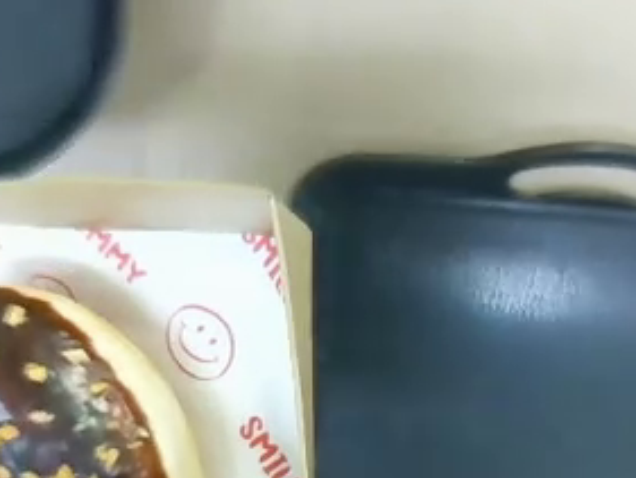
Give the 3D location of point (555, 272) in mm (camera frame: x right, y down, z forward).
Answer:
(113, 14, 382)

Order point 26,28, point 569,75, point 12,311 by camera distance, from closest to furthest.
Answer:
point 12,311 → point 26,28 → point 569,75

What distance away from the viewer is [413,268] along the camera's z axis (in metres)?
0.390

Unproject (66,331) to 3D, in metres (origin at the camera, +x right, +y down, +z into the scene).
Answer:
(-0.047, 0.017, 0.147)

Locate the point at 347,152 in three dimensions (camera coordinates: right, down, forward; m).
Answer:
(0.013, -0.038, 0.363)

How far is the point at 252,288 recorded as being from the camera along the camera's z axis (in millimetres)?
158

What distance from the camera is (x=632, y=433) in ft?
1.272

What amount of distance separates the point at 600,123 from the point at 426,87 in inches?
3.29

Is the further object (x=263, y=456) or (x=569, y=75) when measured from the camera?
(x=569, y=75)

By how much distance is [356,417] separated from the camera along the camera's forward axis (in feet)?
1.322

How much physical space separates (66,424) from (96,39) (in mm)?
163

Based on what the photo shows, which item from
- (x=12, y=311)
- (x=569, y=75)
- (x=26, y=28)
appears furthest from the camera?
(x=569, y=75)

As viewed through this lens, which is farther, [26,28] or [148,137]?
[148,137]

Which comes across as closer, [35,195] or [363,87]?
[35,195]

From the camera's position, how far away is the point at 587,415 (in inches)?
15.34

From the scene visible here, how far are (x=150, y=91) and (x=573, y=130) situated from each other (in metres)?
0.202

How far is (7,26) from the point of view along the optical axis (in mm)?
269

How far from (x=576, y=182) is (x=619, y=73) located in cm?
5.6

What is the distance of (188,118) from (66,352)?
260 millimetres

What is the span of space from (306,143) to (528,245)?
11.5 centimetres

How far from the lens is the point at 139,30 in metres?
0.389

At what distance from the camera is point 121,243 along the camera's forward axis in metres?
0.164

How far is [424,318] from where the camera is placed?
1.286 ft
